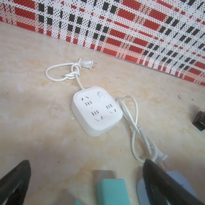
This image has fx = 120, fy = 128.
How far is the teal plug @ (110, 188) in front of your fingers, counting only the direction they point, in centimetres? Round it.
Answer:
4 cm
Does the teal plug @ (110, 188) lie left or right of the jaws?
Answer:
right
